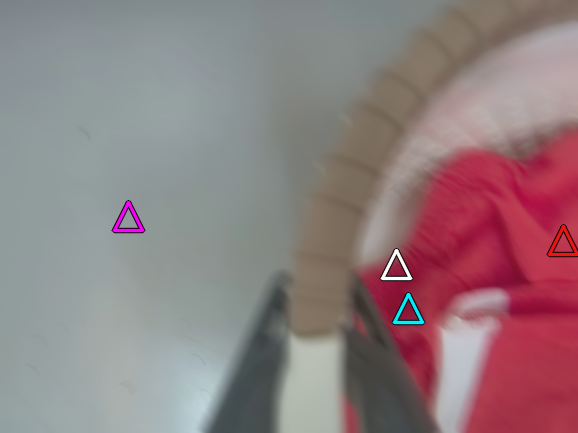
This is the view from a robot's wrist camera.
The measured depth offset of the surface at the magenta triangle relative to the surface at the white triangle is 0.040 m.
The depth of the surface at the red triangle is 0.130 m.
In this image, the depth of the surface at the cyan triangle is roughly 0.139 m.
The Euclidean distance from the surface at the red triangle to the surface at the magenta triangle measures 0.173 m.
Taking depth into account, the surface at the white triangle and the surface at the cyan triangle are 0.017 m apart.
